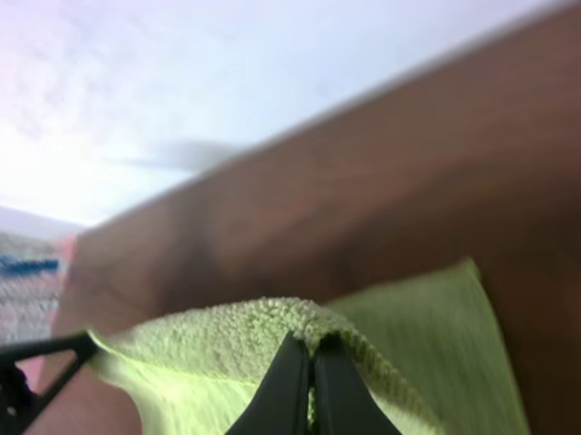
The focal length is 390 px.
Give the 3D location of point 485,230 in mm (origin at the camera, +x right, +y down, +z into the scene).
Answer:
(82, 5, 161)

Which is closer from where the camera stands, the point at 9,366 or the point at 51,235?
the point at 9,366

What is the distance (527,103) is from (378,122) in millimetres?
84

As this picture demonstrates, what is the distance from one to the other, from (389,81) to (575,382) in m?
0.176

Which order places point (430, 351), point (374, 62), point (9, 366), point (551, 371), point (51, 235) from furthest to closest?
point (51, 235) → point (9, 366) → point (374, 62) → point (430, 351) → point (551, 371)

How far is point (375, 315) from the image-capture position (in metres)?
0.187

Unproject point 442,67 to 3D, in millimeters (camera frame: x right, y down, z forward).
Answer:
(80, -79, 202)

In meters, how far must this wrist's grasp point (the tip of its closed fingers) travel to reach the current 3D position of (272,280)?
0.175

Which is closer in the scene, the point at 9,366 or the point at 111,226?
the point at 9,366

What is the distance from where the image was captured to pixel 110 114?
369 mm

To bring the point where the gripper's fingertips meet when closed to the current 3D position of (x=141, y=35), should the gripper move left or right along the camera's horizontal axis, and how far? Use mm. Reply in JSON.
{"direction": "left", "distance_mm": 97}

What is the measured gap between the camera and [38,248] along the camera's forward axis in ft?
3.324

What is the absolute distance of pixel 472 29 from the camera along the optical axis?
0.191 m

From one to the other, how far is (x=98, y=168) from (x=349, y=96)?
1.363 ft

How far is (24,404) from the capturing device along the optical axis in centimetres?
29.2

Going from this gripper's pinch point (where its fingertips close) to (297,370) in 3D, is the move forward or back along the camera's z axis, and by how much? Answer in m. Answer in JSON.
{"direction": "back", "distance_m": 0.023}

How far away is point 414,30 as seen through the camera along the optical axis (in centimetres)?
20.3

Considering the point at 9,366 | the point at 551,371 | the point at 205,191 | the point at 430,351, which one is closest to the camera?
the point at 551,371

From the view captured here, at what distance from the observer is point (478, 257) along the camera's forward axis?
0.525 feet

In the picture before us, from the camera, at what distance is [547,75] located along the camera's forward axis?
15.7cm

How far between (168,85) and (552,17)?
9.68 inches

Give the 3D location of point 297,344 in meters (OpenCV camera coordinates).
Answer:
(0.002, 0.027, 0.083)

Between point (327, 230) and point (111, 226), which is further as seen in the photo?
point (111, 226)

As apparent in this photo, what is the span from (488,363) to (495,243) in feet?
0.154

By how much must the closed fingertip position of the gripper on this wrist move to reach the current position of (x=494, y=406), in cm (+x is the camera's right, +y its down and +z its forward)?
(6.9, 3.3, 4.2)

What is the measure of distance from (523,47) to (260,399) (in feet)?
0.602

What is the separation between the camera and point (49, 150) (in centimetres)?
51.5
